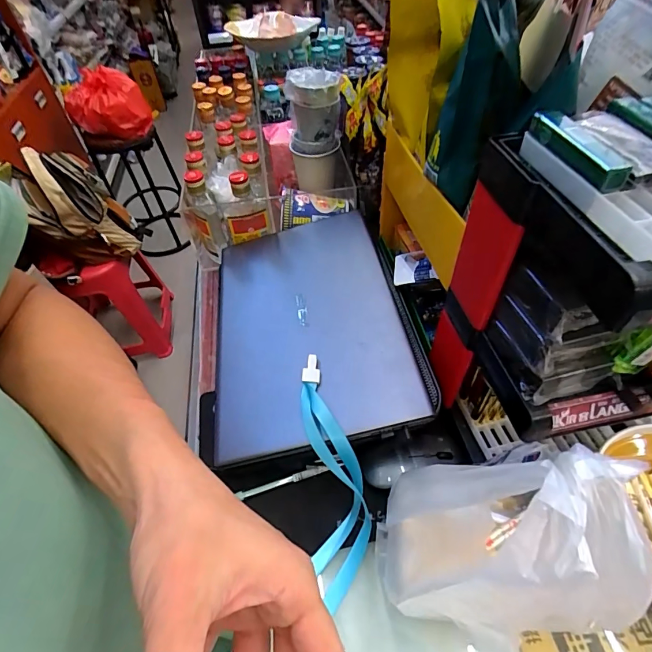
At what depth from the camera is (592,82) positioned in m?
0.35

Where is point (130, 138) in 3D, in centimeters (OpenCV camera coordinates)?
(-72.0, -69.0, 145.4)

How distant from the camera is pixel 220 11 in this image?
1505 mm

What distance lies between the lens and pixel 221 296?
577 mm

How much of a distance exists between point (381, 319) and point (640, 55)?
1.058ft

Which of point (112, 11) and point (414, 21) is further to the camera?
point (112, 11)

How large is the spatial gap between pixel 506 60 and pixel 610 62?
0.11 meters

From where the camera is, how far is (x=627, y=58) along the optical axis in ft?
1.07

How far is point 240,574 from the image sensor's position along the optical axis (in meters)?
0.18

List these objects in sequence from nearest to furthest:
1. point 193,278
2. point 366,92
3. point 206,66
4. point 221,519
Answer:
point 221,519, point 366,92, point 206,66, point 193,278

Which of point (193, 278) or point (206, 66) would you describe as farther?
point (193, 278)

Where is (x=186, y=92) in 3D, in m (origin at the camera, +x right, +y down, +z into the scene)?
(-0.855, -1.430, 2.418)

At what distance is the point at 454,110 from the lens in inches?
12.77

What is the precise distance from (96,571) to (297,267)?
0.42m

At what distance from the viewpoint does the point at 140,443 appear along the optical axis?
21.7 cm

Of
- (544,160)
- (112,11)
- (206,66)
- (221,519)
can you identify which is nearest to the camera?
(221,519)

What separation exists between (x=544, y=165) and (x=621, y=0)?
232 millimetres

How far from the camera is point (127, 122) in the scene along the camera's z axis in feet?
4.72

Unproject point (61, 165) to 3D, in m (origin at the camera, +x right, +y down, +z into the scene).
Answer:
(-0.765, -0.465, 1.144)

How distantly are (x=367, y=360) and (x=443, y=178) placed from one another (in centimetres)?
21.0

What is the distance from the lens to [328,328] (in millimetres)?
492

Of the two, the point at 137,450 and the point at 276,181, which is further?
the point at 276,181

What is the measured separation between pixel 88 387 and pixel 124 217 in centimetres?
125.4
